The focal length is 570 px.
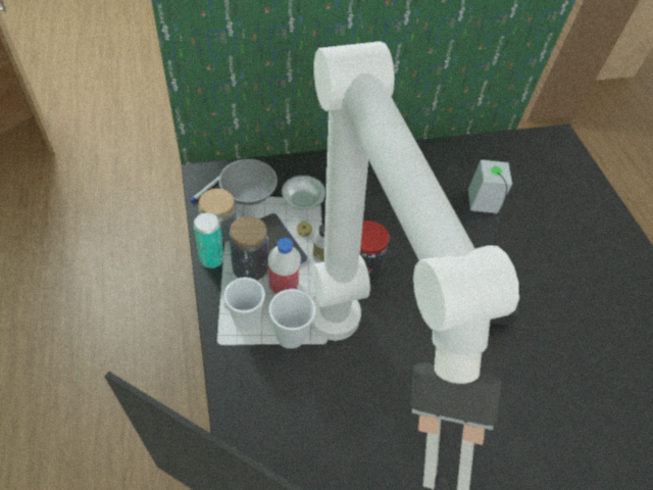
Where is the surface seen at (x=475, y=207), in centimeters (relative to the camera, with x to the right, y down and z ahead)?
(36.9, -9.2, 140.4)

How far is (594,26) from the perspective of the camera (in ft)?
7.551

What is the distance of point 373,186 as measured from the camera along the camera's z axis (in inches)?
56.58

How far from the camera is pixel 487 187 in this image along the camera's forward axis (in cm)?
134.3

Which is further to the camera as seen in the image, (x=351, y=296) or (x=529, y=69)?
(x=529, y=69)

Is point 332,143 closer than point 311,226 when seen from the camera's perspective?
Yes

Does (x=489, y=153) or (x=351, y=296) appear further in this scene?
(x=489, y=153)

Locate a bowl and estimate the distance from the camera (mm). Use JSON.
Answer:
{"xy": [303, 192], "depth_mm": 1401}

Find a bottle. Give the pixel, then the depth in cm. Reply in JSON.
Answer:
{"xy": [284, 267], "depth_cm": 113.2}

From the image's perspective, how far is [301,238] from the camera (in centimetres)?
132.2

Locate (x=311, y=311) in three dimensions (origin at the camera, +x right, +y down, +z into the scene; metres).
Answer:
(-0.029, 0.131, 1.110)

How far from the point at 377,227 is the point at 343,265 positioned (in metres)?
0.247

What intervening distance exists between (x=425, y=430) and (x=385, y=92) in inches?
17.33

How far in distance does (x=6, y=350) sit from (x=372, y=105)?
1618mm

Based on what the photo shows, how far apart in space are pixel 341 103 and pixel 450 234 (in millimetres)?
251

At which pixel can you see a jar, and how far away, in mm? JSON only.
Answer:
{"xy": [249, 248], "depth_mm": 1143}

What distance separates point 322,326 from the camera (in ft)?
3.780

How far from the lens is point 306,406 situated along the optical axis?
1087 mm

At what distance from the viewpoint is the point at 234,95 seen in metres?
1.558

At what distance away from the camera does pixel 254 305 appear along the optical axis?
1.185 meters
